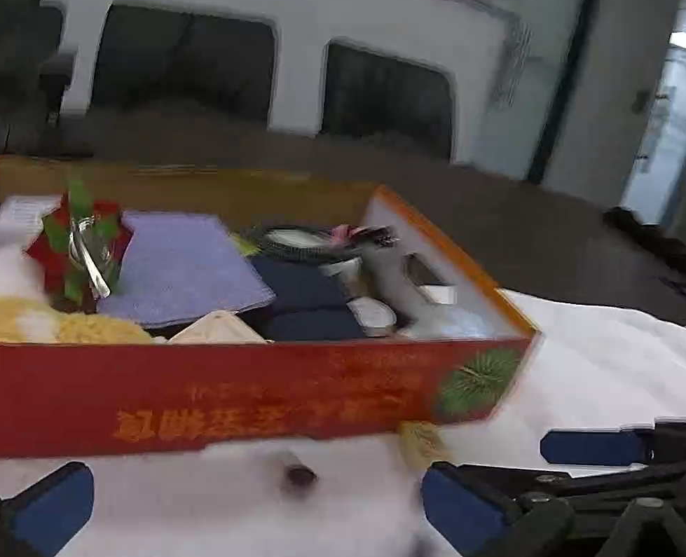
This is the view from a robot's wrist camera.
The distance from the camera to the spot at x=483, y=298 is 336 mm.
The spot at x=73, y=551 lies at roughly 163 mm from the camera.
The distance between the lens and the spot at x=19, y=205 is 313 mm.
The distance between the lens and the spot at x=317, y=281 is 333 mm.
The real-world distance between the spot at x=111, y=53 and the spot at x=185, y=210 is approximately 1006 mm.
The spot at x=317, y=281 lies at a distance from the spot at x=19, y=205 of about 214 mm.
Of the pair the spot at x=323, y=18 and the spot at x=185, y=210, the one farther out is the spot at x=323, y=18.
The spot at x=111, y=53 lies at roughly 1133 mm from the camera.
